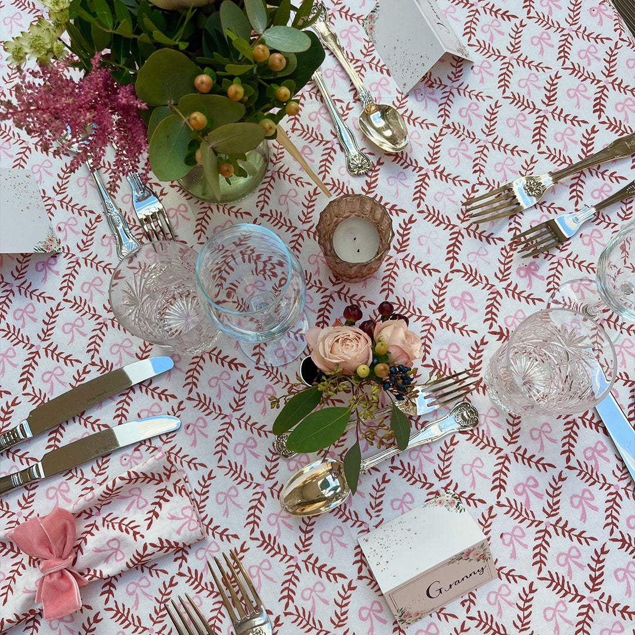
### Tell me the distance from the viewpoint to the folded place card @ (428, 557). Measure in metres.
Approximately 0.578 metres.

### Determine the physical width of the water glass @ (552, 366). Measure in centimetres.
Roughly 8.4 centimetres.

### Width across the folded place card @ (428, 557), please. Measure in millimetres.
My estimate is 87 millimetres.

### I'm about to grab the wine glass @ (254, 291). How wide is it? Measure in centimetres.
About 8.1 centimetres across.

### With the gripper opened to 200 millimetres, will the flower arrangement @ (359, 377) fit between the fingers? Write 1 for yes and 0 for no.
1

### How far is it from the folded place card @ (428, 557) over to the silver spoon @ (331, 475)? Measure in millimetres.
That's roughly 95 millimetres.

